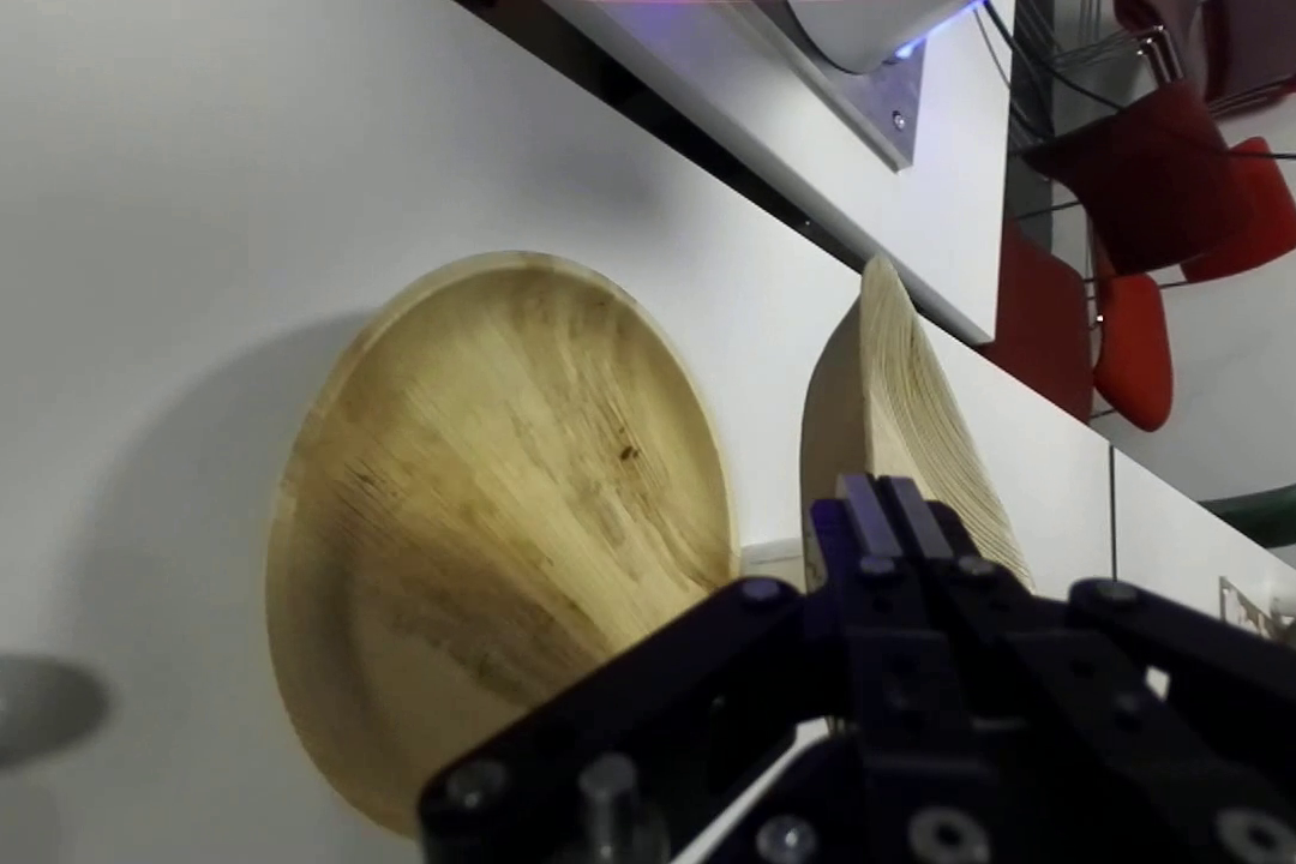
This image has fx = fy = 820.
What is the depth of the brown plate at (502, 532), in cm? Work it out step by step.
Real size ≈ 22.8 cm
Opposite edges: (273, 667), (672, 352)
Size in pixels = √((672 - 273)² + (667 - 352)²) = 508 px
Depth = focal length × real size / size in pixels = 820 × 22.8 / 508 = 36.8 cm
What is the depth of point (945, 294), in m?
0.697
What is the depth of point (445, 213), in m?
0.392
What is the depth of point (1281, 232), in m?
1.861
